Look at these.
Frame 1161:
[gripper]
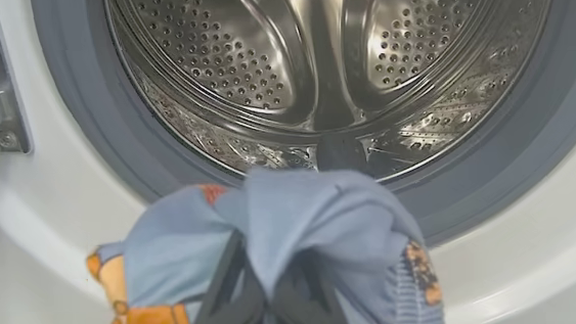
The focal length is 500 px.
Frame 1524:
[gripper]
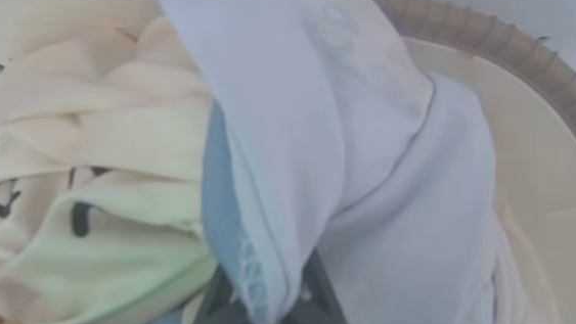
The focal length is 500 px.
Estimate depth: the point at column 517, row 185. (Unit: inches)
6.5 in
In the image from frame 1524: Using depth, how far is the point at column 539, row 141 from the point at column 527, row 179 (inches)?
0.5 in
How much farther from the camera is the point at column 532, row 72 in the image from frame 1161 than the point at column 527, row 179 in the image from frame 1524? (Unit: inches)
7.0 in
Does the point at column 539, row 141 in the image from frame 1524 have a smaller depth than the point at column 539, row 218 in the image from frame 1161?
yes
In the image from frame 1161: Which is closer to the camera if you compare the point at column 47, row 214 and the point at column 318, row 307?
the point at column 318, row 307
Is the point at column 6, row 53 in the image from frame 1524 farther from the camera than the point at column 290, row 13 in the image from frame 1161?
no
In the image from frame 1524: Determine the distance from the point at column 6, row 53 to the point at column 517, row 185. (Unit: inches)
6.9 in
